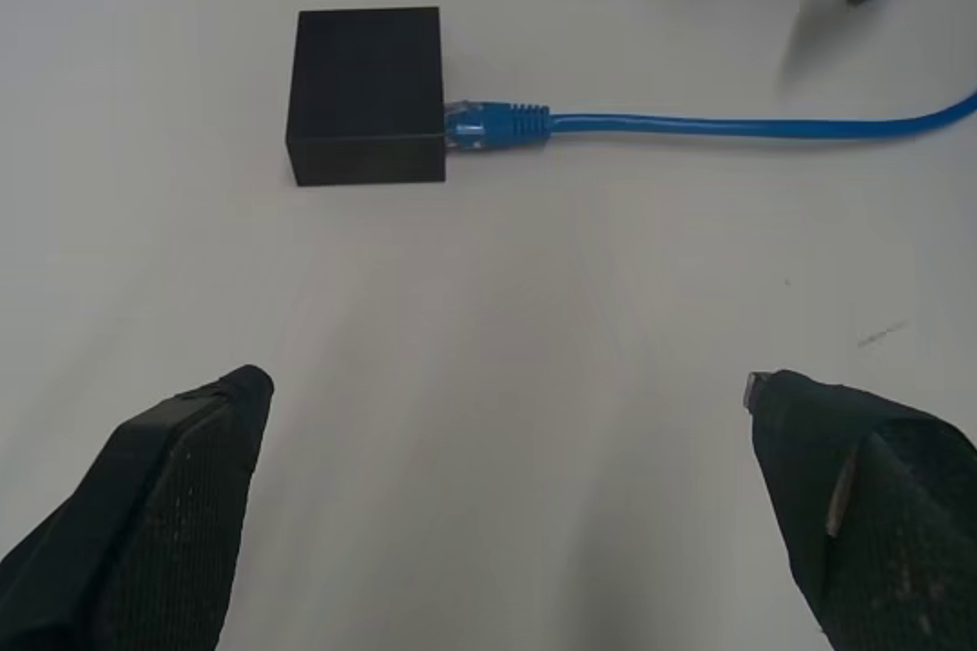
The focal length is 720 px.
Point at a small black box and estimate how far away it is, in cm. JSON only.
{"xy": [365, 124], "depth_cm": 19.5}
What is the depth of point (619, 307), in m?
0.190
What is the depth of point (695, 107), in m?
0.220
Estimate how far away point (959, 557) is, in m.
0.061
